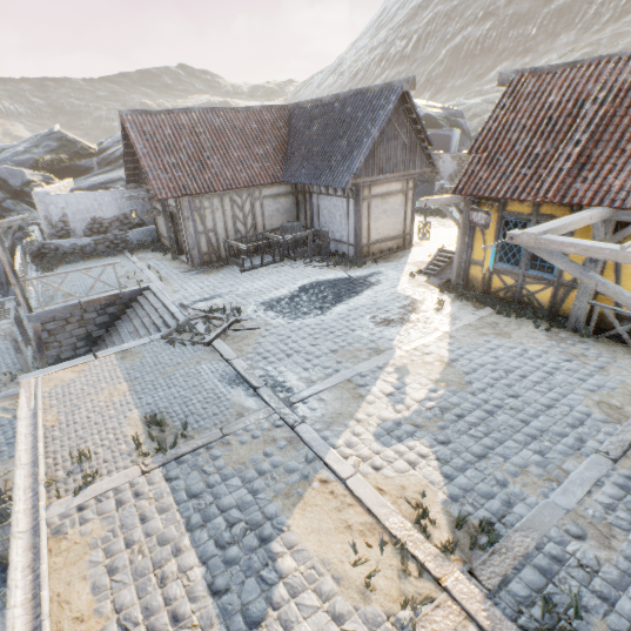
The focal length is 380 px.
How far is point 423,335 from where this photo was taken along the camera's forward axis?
9.60 meters

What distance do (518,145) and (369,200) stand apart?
5.32 m

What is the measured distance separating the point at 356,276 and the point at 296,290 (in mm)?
2380

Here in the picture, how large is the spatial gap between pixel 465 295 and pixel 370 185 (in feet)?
18.3

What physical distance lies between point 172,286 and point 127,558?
415 inches

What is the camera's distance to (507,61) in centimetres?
7701

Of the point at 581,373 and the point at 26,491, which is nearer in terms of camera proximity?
the point at 26,491

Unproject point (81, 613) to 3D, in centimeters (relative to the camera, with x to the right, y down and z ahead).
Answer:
(-268, 342, 407)

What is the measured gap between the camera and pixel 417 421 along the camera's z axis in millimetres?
6793

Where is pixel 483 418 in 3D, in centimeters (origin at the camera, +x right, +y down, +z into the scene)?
(295, 183, 680)

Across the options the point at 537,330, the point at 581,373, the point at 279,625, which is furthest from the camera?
the point at 537,330

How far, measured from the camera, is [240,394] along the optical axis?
7741mm

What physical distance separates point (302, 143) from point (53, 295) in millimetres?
11438

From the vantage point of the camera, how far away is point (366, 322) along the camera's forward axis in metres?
10.4

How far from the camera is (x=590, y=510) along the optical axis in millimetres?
5148

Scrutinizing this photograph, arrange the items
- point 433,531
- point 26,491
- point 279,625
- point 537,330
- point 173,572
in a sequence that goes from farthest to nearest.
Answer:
point 537,330, point 26,491, point 433,531, point 173,572, point 279,625

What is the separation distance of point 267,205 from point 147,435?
12055 mm

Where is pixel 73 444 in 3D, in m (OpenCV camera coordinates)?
(-4.43, 2.36, 6.55)

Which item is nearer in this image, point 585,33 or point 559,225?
point 559,225

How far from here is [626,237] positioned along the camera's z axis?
8.33m

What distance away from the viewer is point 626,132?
28.2 feet

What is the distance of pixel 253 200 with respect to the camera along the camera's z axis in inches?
629

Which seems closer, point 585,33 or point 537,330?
point 537,330
